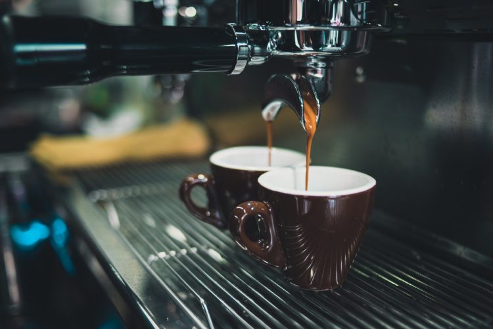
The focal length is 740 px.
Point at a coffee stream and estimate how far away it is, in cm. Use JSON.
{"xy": [309, 131], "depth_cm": 43.1}
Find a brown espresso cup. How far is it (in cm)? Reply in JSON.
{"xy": [308, 222], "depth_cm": 41.7}
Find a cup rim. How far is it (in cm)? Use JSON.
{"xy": [317, 193], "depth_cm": 41.2}
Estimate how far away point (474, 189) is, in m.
0.47
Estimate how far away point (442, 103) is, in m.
0.48
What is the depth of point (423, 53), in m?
0.49
